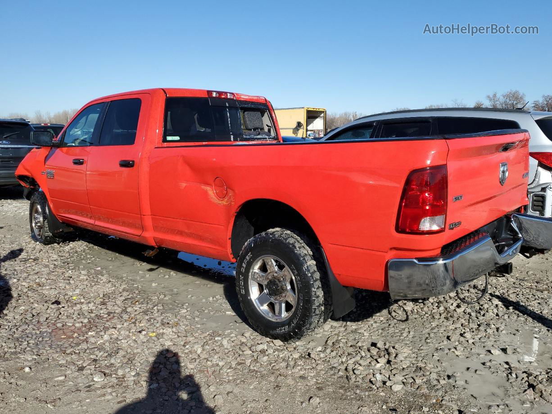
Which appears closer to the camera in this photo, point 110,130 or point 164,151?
point 164,151

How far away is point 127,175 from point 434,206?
3.08 m

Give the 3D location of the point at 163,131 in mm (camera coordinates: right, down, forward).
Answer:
(-1135, -762, 4547)

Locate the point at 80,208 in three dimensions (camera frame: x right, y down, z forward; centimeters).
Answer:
(-238, 2, 548)

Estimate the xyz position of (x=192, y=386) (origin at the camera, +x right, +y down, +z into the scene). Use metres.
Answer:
(-0.54, 1.16, 2.89)

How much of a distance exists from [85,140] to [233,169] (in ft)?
8.95

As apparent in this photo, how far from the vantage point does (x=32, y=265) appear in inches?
224

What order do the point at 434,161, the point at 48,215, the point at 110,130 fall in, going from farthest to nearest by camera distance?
1. the point at 48,215
2. the point at 110,130
3. the point at 434,161

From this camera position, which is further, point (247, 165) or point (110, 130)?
point (110, 130)

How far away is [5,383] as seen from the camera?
2949 millimetres

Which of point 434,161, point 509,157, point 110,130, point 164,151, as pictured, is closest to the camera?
point 434,161

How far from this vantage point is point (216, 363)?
10.5 feet

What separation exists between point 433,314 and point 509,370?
100 cm

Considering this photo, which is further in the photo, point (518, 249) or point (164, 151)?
point (164, 151)

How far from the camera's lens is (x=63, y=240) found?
270 inches

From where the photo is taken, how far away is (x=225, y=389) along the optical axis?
9.36 feet

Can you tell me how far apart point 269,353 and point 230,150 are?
1592mm

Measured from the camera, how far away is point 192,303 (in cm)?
434

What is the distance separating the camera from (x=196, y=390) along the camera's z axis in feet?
9.37

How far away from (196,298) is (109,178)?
1573 mm

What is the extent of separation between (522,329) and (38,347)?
3.84 metres

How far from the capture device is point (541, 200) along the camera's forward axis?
475 cm

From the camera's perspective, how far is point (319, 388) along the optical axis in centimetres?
285
